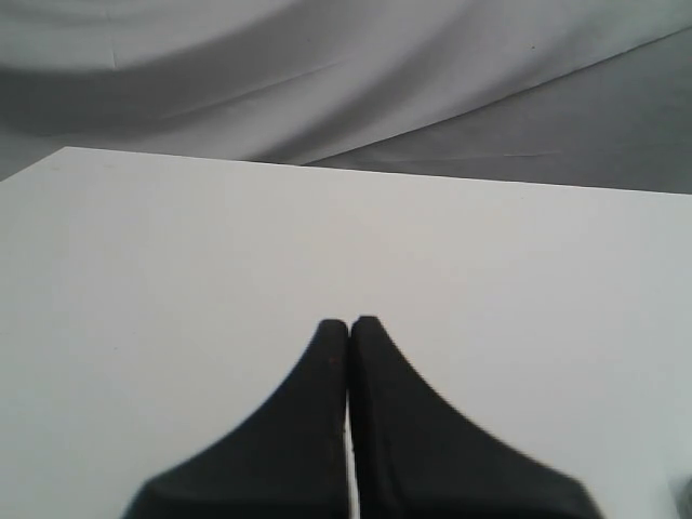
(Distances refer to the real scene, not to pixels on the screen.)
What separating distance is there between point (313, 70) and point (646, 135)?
70.3cm

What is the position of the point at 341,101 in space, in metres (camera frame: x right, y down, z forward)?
(-0.006, -0.283, 1.122)

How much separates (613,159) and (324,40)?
2.168 ft

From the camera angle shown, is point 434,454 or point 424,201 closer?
point 434,454

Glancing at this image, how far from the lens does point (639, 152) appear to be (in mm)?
1136

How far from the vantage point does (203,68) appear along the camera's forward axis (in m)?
1.105

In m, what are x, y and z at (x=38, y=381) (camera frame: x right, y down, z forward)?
(-0.216, 0.103, 0.380)

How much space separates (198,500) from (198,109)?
3.943ft

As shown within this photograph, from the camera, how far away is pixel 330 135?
1191 millimetres

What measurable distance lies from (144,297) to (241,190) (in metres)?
0.227

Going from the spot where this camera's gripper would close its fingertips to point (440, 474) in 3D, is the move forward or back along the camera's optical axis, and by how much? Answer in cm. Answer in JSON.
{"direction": "back", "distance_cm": 6.0}

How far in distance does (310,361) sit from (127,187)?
2.084 feet

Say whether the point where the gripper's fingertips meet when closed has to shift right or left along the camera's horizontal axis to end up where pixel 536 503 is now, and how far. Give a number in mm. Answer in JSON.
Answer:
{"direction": "right", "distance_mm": 17}

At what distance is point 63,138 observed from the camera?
125.3 cm

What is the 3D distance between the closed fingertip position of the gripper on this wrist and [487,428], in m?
0.252

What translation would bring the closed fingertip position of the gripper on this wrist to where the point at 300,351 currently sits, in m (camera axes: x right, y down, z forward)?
(-0.035, 0.056, 0.282)

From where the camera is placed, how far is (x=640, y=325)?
0.419m

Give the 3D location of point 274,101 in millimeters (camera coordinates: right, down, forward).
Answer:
(-151, -289, 1147)

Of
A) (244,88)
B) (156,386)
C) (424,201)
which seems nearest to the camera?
(156,386)

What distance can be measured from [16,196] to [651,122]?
1134 millimetres

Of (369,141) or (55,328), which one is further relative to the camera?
(369,141)

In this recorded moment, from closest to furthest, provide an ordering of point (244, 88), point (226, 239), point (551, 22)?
point (226, 239) < point (551, 22) < point (244, 88)

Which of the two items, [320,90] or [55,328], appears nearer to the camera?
[55,328]

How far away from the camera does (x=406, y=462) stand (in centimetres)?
6.3

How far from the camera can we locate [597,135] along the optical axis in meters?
1.130

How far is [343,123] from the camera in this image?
116.8 centimetres

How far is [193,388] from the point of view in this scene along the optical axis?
37.1 centimetres
